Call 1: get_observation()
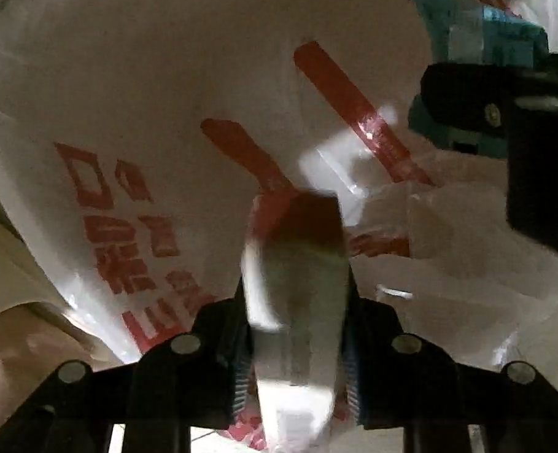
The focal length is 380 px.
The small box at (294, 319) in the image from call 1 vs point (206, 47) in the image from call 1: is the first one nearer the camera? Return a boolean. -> true
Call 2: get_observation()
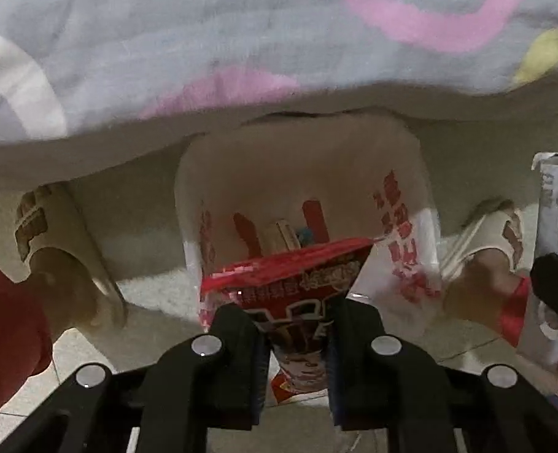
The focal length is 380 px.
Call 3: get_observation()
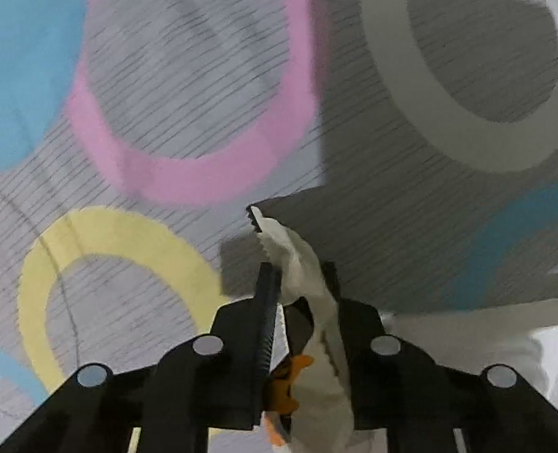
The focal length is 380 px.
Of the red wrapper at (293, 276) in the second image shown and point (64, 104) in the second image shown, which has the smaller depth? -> That's the red wrapper at (293, 276) in the second image shown.
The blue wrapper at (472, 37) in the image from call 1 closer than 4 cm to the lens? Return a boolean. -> false
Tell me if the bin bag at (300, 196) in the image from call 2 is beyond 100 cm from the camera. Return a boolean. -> false
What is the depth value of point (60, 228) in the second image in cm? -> I'd say 46.4 cm.
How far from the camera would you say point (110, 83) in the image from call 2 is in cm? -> Somewhere near 11.0 cm.
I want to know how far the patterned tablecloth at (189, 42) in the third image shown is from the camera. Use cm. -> Roughly 10.8 cm from the viewpoint.
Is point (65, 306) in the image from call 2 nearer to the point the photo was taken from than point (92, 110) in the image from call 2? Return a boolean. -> false
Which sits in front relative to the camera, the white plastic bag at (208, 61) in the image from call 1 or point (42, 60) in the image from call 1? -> Point (42, 60) in the image from call 1.
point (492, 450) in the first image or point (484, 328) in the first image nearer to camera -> Point (492, 450) in the first image is closer.
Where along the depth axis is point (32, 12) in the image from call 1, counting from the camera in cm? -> The camera is 9.2 cm from point (32, 12) in the image from call 1.
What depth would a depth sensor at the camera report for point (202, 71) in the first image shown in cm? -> Its depth is about 26.6 cm.
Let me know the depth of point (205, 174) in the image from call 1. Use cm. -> It's 27.1 cm away.
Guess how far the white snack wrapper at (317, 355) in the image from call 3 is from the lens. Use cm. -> Depth: 8.5 cm.
